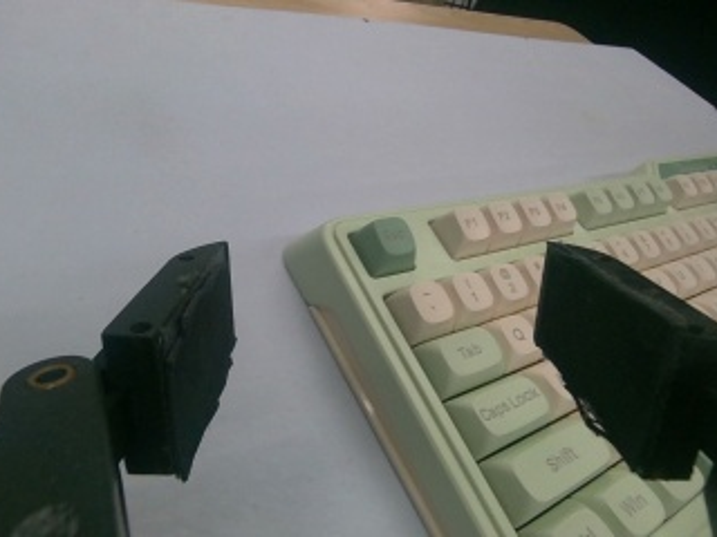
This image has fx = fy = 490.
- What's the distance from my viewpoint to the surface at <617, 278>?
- 85 mm.
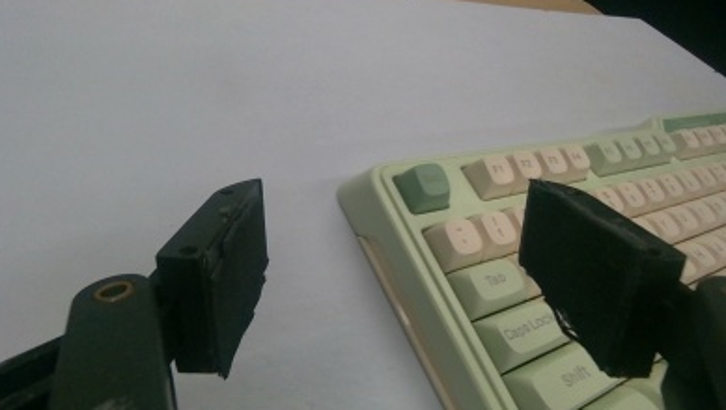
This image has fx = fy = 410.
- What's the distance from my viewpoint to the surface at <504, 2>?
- 507 mm.
